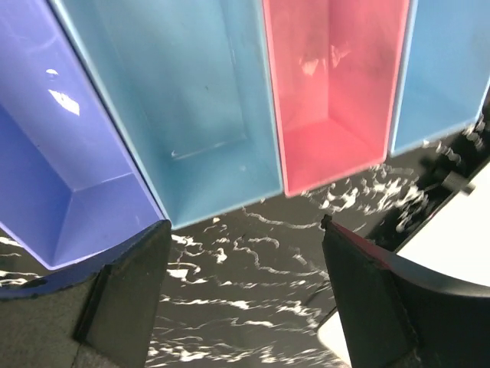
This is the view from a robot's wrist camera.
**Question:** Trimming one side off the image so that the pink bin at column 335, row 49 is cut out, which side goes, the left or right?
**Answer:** Right

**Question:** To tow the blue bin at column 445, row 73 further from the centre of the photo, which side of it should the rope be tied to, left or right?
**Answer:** Right

